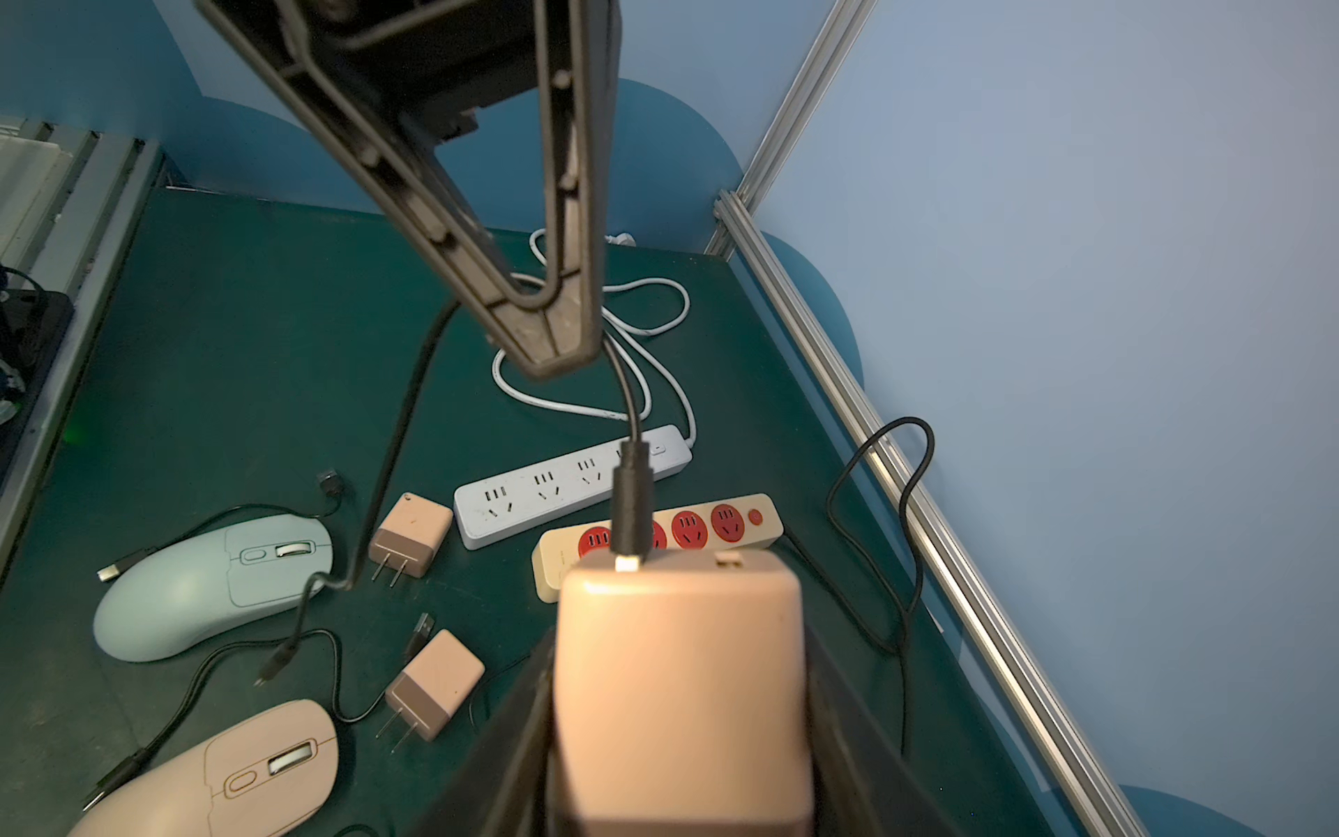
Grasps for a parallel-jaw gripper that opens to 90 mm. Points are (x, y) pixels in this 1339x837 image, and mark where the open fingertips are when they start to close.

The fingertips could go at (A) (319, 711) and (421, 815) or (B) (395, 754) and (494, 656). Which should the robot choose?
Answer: B

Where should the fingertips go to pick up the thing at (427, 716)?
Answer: [[400, 656], [468, 724]]

